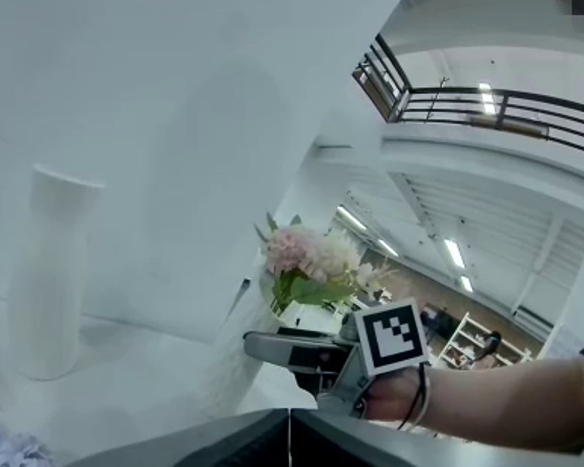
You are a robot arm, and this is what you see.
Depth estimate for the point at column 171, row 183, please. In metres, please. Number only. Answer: 0.355
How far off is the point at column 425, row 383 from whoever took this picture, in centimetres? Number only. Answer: 18.8
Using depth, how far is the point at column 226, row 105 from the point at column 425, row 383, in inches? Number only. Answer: 19.2
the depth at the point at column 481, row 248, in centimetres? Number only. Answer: 327.8
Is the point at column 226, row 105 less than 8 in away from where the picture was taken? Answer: No.
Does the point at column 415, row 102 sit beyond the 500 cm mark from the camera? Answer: No.
